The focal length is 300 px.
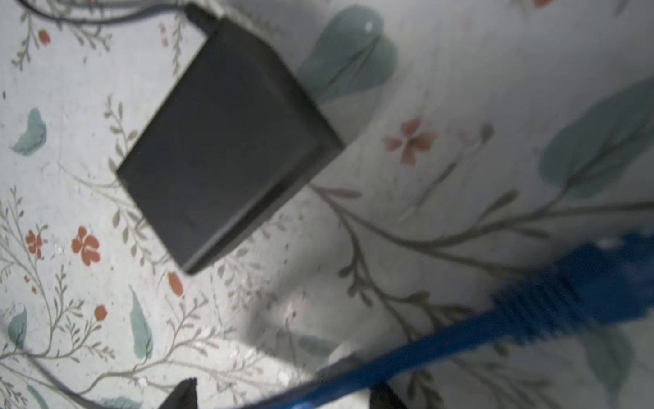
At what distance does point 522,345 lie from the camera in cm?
8.3

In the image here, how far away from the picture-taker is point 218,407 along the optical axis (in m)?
0.113

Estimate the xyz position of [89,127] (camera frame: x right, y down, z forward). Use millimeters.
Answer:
(-90, -28, 105)

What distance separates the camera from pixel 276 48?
0.085 metres

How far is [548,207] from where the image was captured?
3.04 inches

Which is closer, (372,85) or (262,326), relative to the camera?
(372,85)

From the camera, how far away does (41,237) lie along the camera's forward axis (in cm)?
12.3

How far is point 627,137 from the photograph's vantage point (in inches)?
2.85

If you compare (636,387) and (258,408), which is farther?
(258,408)

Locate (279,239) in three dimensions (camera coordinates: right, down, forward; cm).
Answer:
(-1.6, 1.1, 9.4)

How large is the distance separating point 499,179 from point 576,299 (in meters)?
0.029

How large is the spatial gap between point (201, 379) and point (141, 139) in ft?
0.299

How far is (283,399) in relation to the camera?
10.4 centimetres

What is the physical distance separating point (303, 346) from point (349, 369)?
0.053 ft

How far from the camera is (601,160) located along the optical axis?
74 mm

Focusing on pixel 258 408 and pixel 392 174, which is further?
pixel 258 408

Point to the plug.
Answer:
(634, 269)

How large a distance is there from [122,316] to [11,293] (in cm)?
8.1

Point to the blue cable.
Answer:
(437, 344)
